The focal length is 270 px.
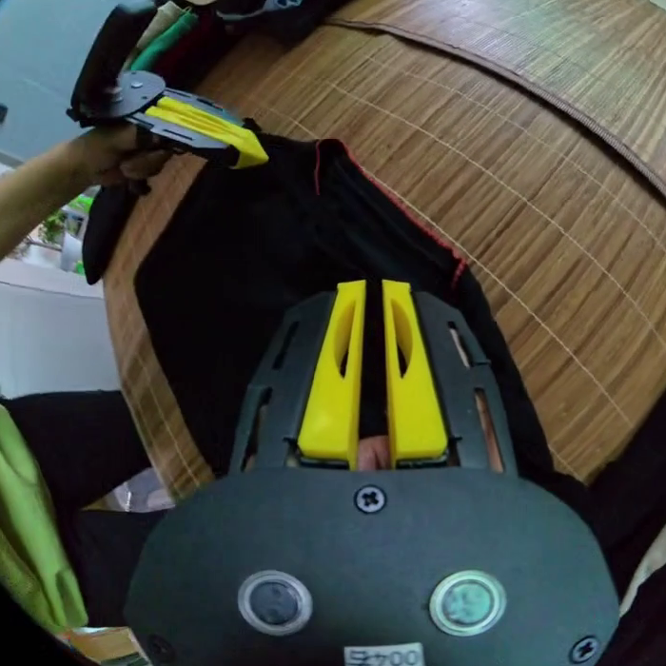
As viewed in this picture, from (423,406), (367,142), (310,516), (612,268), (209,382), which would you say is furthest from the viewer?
(209,382)

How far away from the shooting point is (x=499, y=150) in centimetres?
14.3

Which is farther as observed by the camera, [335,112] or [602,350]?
[335,112]

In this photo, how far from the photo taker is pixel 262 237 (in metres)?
0.233

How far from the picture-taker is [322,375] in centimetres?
8.0

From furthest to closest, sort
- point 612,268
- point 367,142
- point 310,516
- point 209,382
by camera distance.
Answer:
1. point 209,382
2. point 367,142
3. point 612,268
4. point 310,516

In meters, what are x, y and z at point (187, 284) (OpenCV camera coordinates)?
(-0.168, -0.050, 0.281)

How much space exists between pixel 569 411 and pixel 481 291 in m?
0.106

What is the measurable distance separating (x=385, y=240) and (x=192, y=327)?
0.224 m

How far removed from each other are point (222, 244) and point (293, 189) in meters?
0.095

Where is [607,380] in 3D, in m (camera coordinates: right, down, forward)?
(0.181, 0.040, 0.115)

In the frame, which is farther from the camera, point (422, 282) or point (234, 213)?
point (234, 213)

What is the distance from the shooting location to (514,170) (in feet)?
0.456

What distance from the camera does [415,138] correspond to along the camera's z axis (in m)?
0.174

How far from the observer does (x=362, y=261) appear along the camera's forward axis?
0.190 metres

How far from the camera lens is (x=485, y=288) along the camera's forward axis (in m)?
0.156

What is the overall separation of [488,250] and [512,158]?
3.14 inches

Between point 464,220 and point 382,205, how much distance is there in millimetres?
65

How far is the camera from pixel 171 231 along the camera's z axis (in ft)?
0.991

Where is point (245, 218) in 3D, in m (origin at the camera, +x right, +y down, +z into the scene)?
(-0.090, -0.111, 0.244)

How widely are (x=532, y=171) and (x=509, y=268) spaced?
8.0 cm

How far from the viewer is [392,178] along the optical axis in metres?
0.186
